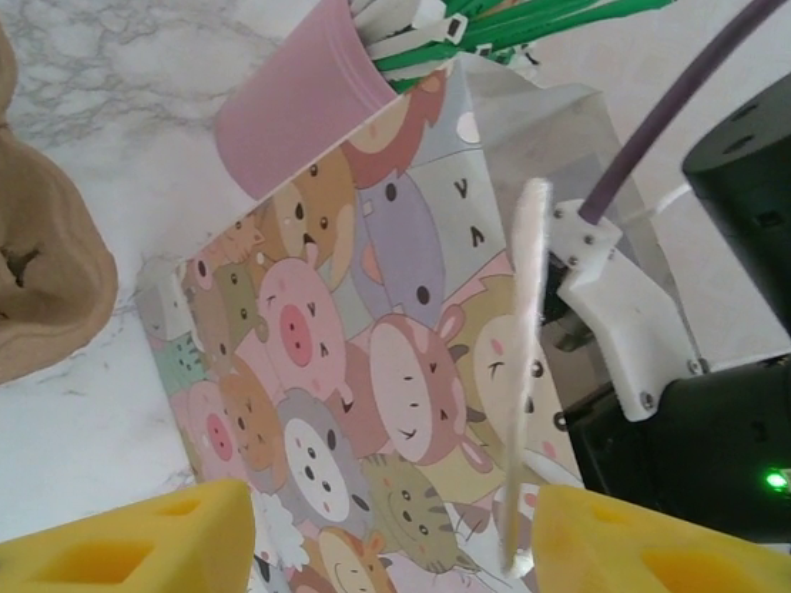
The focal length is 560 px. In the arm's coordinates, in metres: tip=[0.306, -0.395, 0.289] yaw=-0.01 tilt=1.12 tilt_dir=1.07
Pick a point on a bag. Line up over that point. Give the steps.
Bag: pixel (329, 342)
Spot straight below the gripper: (15, 542)
Gap right in the image ≈ 0.050 m
Gap up in the image ≈ 0.071 m
Image right, in the arm's axes = (cos(yaw), sin(yaw)) = (cos(-0.01), sin(-0.01)) = (1.000, -0.010)
Image up, in the arm's axes = (-sin(yaw), cos(yaw)) = (0.010, 1.000)
Move = gap right × image right + gap up × image up = 0.050 × (1.000, -0.010) + 0.071 × (0.010, 1.000) = (0.051, 0.070) m
Target = tip + move = (0.306, -0.395) + (0.051, 0.070) = (0.357, -0.325) m
Length of the move = √(0.051² + 0.070²) = 0.087 m
Already lined up (within 0.02 m)? 0.087 ≥ 0.02, so no
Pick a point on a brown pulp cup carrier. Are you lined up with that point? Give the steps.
Brown pulp cup carrier: pixel (26, 271)
Spot straight below the gripper: (15, 542)
Gap right in the image ≈ -0.035 m
Gap up in the image ≈ 0.125 m
Image right, in the arm's axes = (cos(yaw), sin(yaw)) = (cos(-0.01), sin(-0.01)) = (1.000, -0.010)
Image up, in the arm's axes = (-sin(yaw), cos(yaw)) = (0.010, 1.000)
Move = gap right × image right + gap up × image up = -0.035 × (1.000, -0.010) + 0.125 × (0.010, 1.000) = (-0.034, 0.125) m
Target = tip + move = (0.306, -0.395) + (-0.034, 0.125) = (0.272, -0.270) m
Length of the move = √((-0.034)² + 0.125²) = 0.130 m
Lined up (within 0.02 m)? 0.130 ≥ 0.02, so no
